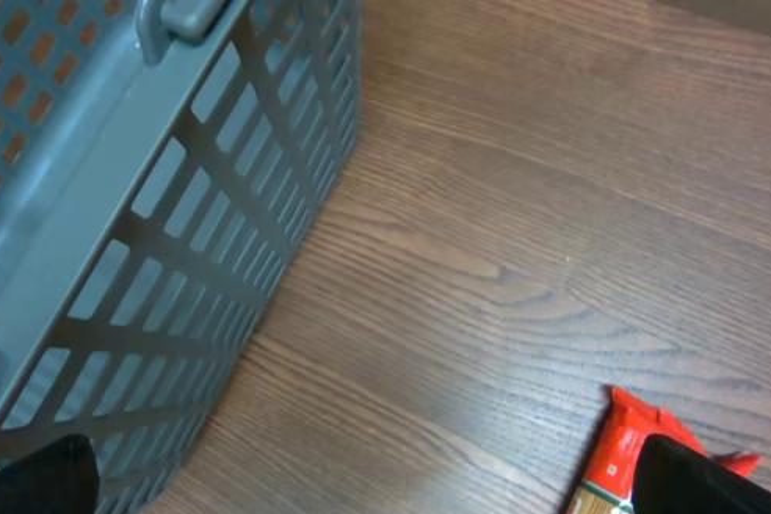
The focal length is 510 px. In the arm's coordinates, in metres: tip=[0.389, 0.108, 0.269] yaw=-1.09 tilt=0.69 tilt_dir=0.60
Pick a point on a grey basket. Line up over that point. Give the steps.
Grey basket: pixel (102, 141)
Going straight down, the gripper lands at: (393, 419)
Gap right in the picture ≈ -0.072 m
Gap up in the picture ≈ 0.080 m
Picture right, in the arm's axes = (cos(yaw), sin(yaw)) = (cos(-1.09), sin(-1.09)) = (0.462, -0.887)
Picture up, in the arm's axes = (-sin(yaw), cos(yaw)) = (0.887, 0.462)
Move = gap right · picture right + gap up · picture up = -0.072 · (0.462, -0.887) + 0.080 · (0.887, 0.462) = (0.038, 0.101) m
Target = tip + move = (0.389, 0.108) + (0.038, 0.101) = (0.427, 0.209) m
Distance to move = √(0.038² + 0.101²) = 0.108 m
Lined up already (within 0.02 m)? 0.108 ≥ 0.02, so no
